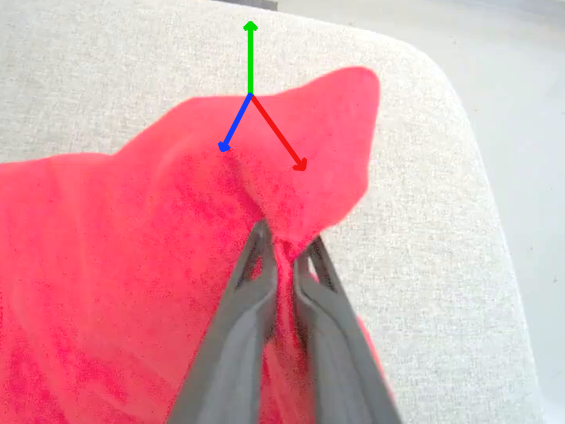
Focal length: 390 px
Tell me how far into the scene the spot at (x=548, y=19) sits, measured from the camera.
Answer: 1061 millimetres
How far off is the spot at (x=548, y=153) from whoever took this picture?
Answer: 855 millimetres
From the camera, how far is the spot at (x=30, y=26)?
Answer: 278 millimetres
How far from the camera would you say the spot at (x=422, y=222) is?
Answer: 288 millimetres
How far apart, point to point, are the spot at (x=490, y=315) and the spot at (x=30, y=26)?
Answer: 393 millimetres
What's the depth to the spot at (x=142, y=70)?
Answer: 281 millimetres
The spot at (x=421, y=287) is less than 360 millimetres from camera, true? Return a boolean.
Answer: true
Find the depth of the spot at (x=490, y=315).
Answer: 272 millimetres
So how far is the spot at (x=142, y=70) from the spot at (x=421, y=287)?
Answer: 250 millimetres
